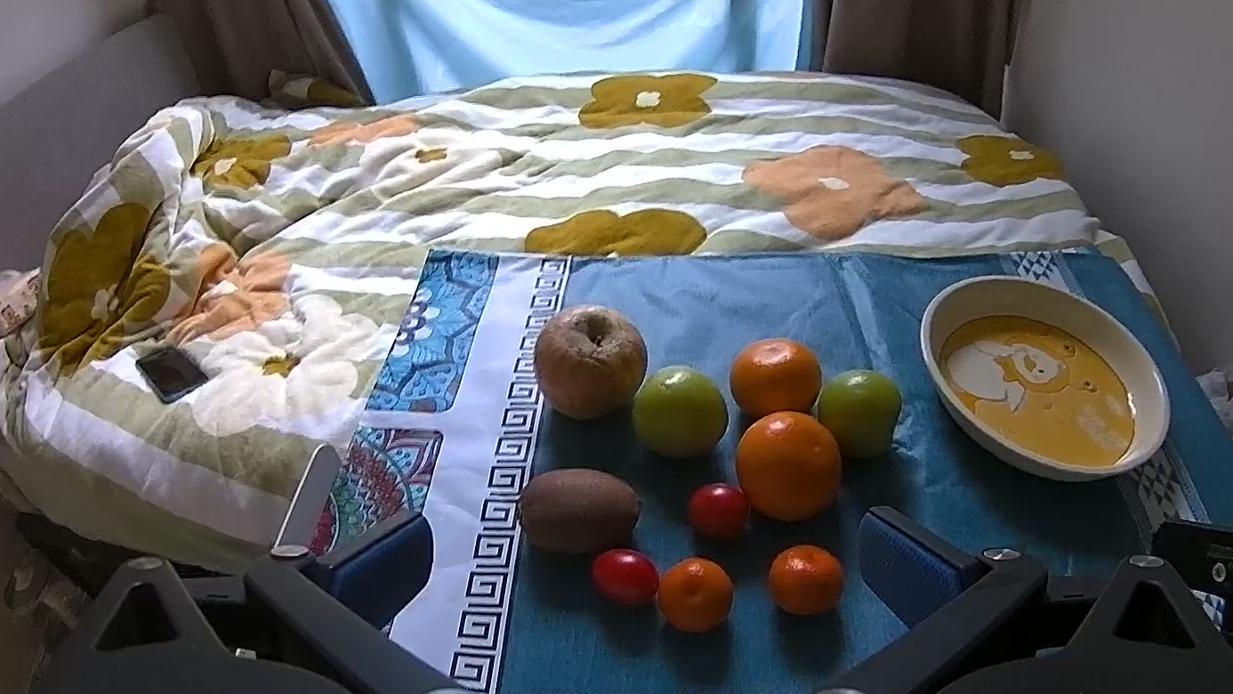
<question>How wide is the fruit, so I know how far to open the claw?</question>
<answer>Around 0.057 meters, I'd say.</answer>
<question>dist the bowl at pixel (1044, 390) to the cloth at pixel (880, 301)?</question>
<answer>That's roughly 0.153 meters.</answer>
